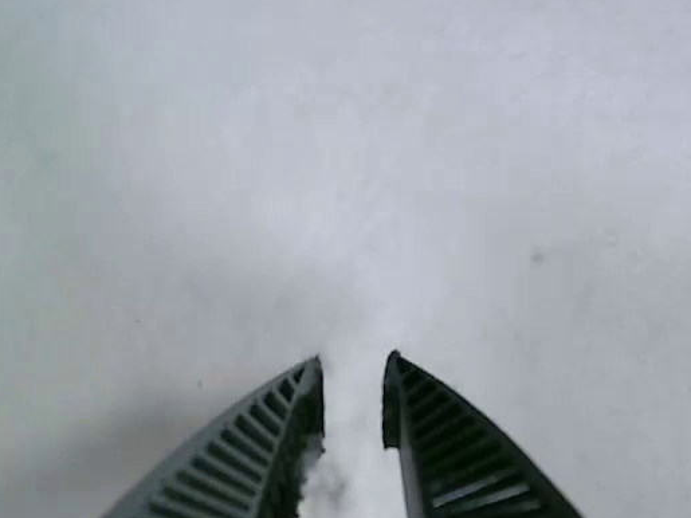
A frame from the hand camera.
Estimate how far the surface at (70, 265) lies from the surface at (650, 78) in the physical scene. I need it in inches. About 7.6 inches
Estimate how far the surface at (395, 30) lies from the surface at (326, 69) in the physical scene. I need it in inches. About 1.1 inches
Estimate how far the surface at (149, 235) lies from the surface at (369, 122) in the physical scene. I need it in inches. About 2.9 inches
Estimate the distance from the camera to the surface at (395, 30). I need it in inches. About 7.8 inches
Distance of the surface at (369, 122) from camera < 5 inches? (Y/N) N
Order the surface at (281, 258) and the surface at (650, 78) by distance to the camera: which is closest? The surface at (281, 258)
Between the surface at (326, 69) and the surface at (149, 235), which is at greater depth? The surface at (326, 69)
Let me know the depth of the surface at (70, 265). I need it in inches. About 6.2 inches
